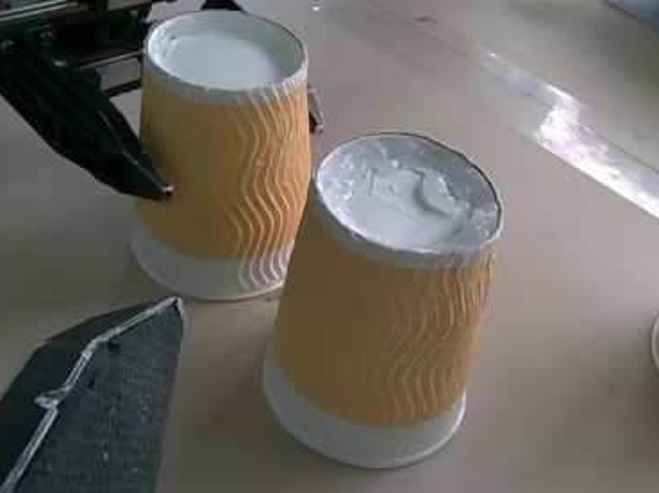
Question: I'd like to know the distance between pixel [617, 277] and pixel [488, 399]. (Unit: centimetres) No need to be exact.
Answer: 9 centimetres.

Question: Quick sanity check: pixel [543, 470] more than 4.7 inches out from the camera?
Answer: Yes.

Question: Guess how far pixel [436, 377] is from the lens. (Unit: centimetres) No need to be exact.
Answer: 21 centimetres.

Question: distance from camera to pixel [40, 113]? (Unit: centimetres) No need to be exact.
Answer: 25 centimetres.

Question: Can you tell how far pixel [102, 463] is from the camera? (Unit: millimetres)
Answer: 76 millimetres.

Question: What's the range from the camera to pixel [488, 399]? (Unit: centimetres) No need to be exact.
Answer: 24 centimetres.

